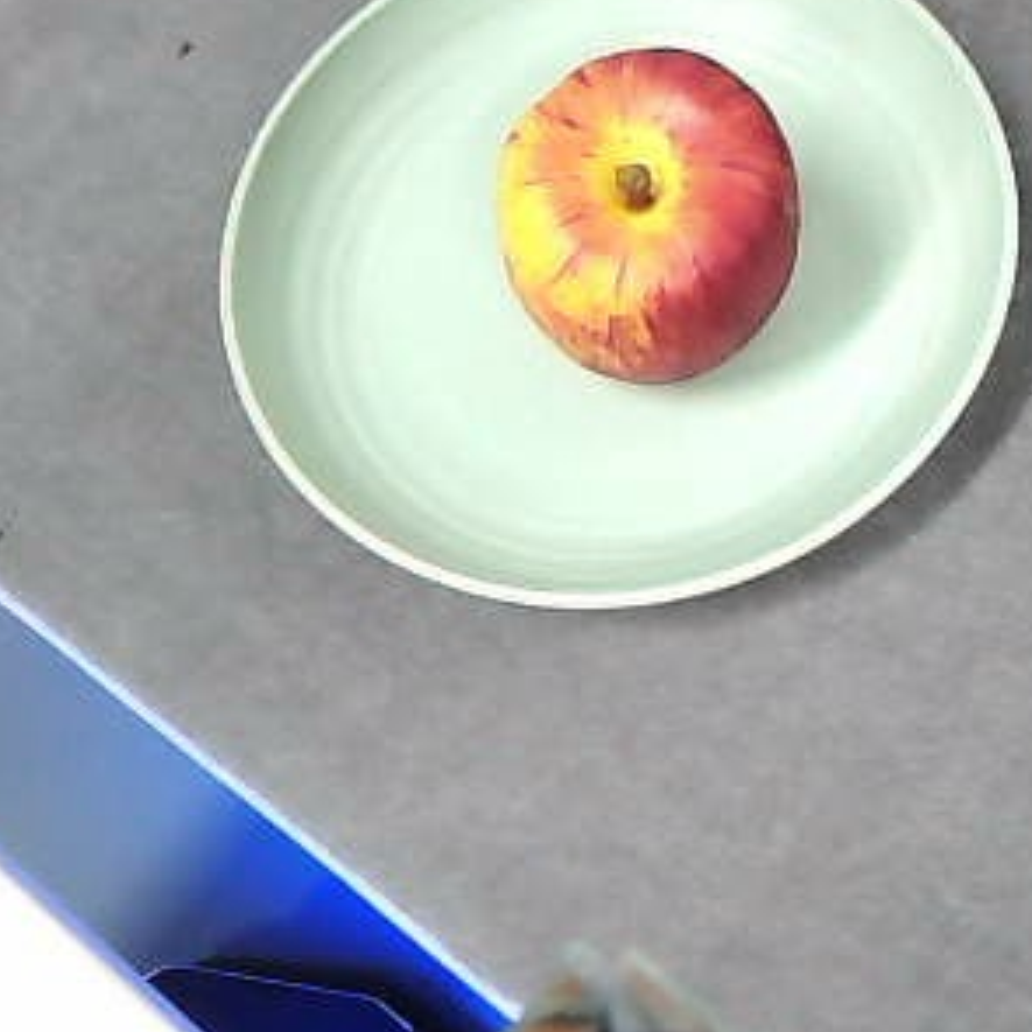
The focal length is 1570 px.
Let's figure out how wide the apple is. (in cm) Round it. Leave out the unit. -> 7
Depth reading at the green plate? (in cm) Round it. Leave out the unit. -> 40
